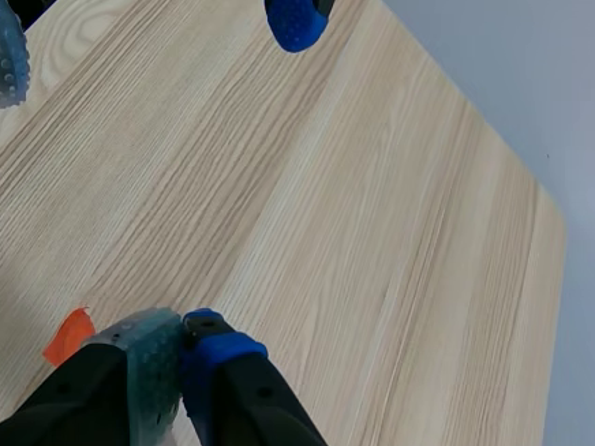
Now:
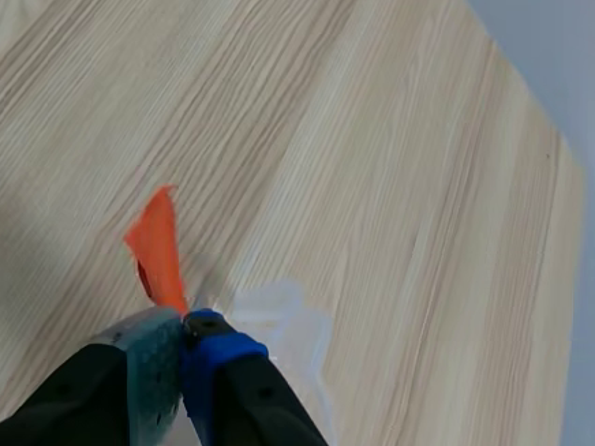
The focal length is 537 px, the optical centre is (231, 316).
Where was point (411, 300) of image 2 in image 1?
[382, 347]
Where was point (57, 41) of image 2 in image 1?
[53, 130]
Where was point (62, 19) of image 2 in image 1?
[57, 111]
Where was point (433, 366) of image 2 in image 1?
[404, 408]
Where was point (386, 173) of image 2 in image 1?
[358, 230]
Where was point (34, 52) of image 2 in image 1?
[32, 141]
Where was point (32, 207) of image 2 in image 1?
[26, 275]
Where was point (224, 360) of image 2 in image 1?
on the gripper
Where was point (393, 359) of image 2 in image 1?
[363, 402]
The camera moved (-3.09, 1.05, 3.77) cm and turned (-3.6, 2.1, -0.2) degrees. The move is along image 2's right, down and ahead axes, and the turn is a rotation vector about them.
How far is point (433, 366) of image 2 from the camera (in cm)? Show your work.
Match in image 1: (404, 408)
Lens distortion: small
Corrected for the turn = (404, 408) rotated by (3.6, -2.1, 0.2) degrees = (381, 373)
Disparity in x = 381 - 433 = -52 px
Pixels from centre = 381 - 231 = 150 px
Depth = (focal length * move right - pixels from centre * move ahead) / disparity = (537 * (-3.09) - 150 * 3.77) / (-52) = (-1659.33 - 565.5) / (-52) = -2224.83 / (-52) = 42.8 cm
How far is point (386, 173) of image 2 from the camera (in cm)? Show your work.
Match in image 1: (358, 230)
Lens distortion: small
Corrected for the turn = (358, 230) rotated by (3.6, -2.1, 0.2) degrees = (339, 196)
Disparity in x = 339 - 386 = -47 px
Pixels from centre = 339 - 231 = 108 px
Depth = (focal length * move right - pixels from centre * move ahead) / disparity = (537 * (-3.09) - 108 * 3.77) / (-47) = (-1659.33 - 407.16) / (-47) = -2066.49 / (-47) = 44.0 cm
